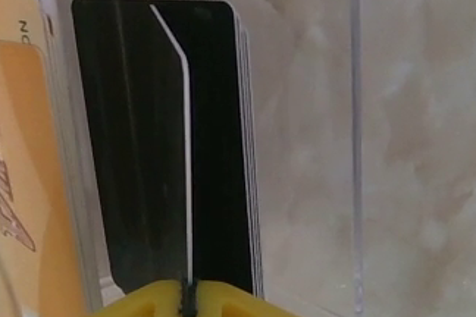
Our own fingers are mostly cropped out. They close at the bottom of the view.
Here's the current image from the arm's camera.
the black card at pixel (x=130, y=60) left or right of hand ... left
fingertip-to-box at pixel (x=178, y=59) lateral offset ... left 0.2 centimeters
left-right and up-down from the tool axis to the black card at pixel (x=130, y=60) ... left 1.3 centimeters and up 2.3 centimeters
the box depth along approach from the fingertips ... 3.7 centimeters
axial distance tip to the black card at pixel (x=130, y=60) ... 5.3 centimeters
